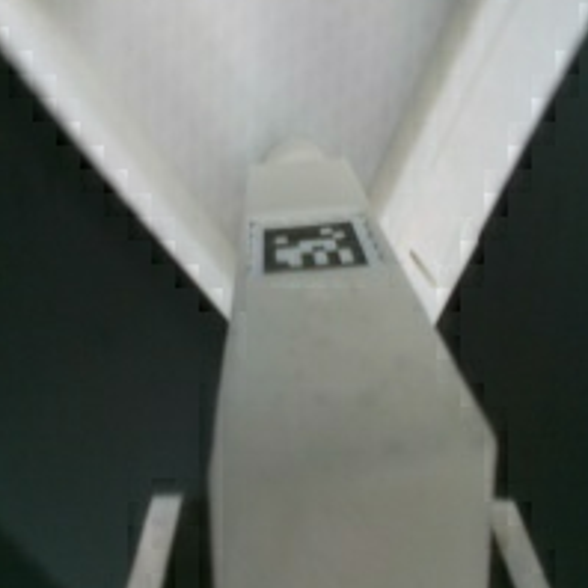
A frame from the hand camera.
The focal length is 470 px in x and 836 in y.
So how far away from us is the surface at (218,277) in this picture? 16.4 centimeters.
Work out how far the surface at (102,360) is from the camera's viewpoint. 18.5 centimeters.
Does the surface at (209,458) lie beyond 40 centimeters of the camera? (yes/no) No.
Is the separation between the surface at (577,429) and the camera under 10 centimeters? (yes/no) No.
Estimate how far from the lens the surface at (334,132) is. 17.2 centimeters.
